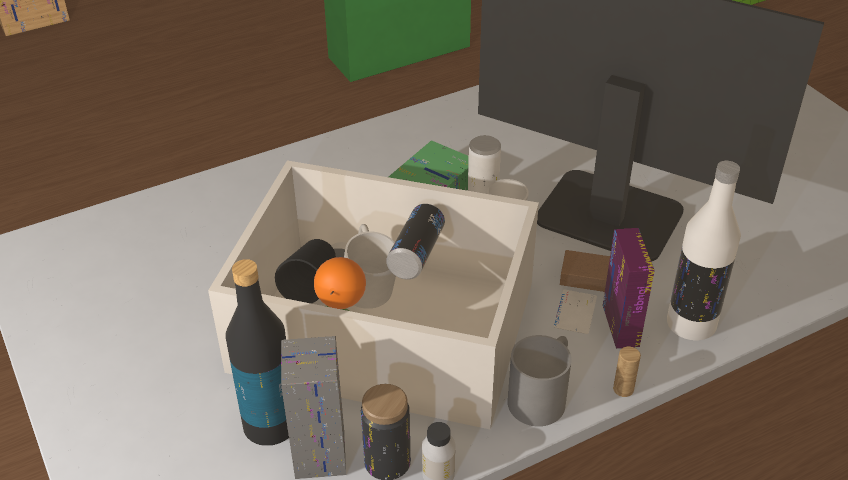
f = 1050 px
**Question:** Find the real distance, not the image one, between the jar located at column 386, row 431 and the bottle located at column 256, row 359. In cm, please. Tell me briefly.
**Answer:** Straight line: 19 cm.

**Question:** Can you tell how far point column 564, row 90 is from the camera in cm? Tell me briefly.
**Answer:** Estimated at 168 cm.

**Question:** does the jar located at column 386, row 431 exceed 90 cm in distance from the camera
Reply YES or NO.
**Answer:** YES

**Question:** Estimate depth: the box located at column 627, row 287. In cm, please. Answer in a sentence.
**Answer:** It's roughly 149 cm from the lens.

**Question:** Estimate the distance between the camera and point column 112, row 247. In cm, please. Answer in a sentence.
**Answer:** That's 175 cm.

